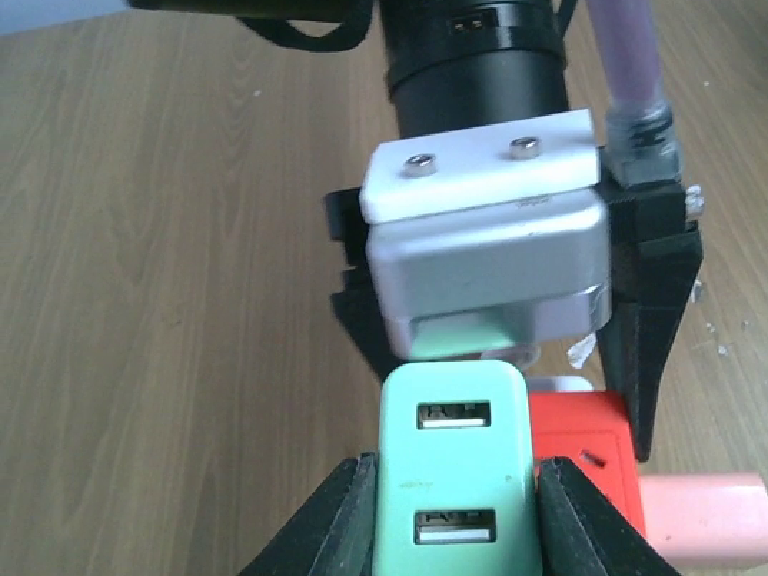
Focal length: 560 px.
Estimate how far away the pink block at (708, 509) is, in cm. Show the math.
True span: about 2.7 cm
Opposite edges: (708, 475), (710, 567)
Span in pixels = sqrt((710 - 708)^2 + (567 - 475)^2) = 92 px
Depth = focal length * true span / span in pixels = 560 * 2.7 / 92 = 16.4 cm
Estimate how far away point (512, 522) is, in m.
0.084
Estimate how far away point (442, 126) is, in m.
0.165
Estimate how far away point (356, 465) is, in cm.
9.2
